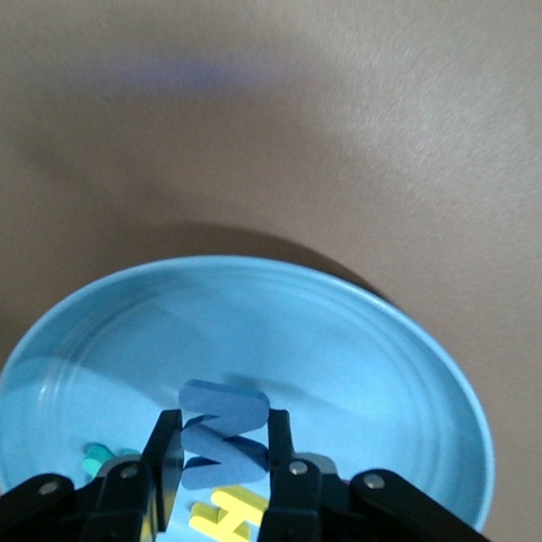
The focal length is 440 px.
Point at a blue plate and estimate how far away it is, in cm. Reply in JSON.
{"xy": [375, 395], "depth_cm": 17.3}
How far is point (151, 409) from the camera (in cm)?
18.5
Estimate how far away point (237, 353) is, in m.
0.171
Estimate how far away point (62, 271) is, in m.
0.170
